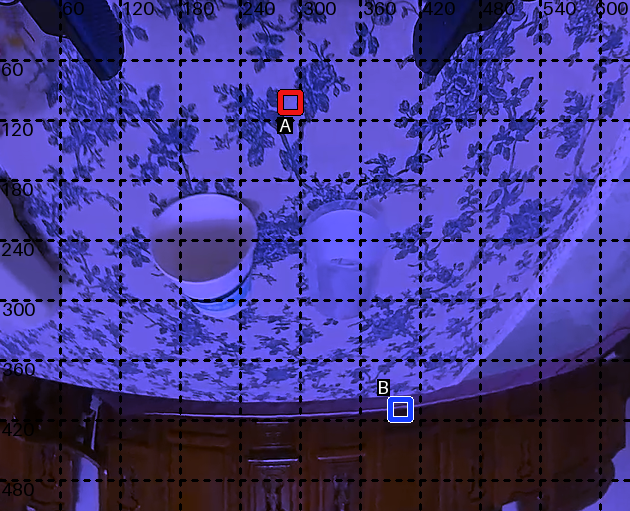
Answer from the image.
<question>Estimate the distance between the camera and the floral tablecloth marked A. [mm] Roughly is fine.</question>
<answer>214</answer>
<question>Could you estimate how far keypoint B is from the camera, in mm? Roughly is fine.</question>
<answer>1292</answer>
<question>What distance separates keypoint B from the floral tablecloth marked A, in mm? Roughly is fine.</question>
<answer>1290</answer>
